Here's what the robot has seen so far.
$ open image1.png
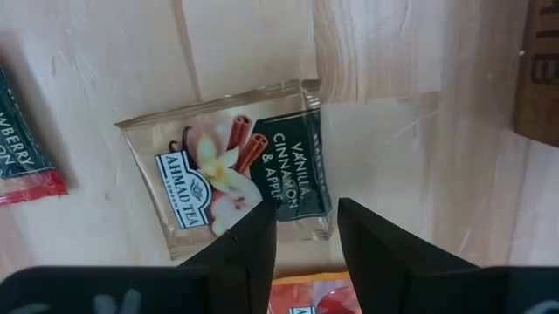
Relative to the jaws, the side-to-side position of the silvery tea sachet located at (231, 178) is 3.0 cm left.
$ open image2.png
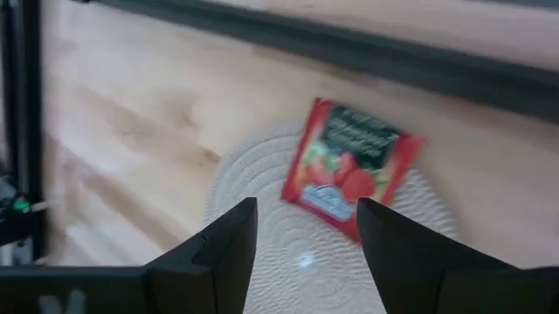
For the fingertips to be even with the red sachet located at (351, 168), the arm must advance 6.1 cm.
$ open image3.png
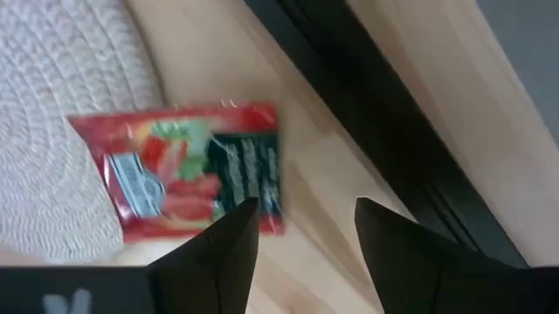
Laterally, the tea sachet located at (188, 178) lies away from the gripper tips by 4.7 cm left.
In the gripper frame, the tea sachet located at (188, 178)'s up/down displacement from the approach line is 0.9 cm up.
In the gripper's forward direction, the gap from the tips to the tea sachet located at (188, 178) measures 0.6 cm.
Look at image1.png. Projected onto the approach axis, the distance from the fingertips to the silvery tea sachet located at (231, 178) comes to 0.5 cm.
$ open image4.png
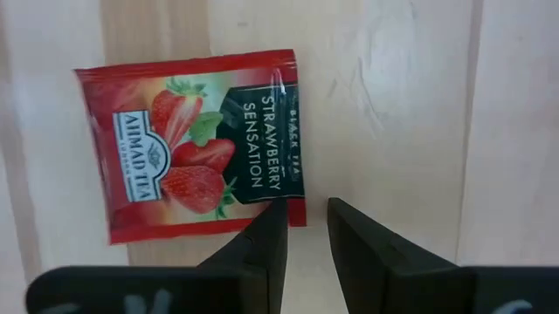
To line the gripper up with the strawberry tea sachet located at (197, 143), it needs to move 4.1 cm left.
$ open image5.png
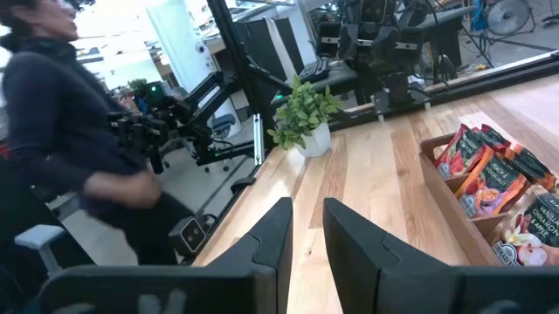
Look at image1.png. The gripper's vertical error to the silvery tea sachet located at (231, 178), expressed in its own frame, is 1.0 cm up.
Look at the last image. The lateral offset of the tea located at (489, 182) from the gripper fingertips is 19.8 cm right.
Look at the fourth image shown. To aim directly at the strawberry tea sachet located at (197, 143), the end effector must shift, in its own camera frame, up.
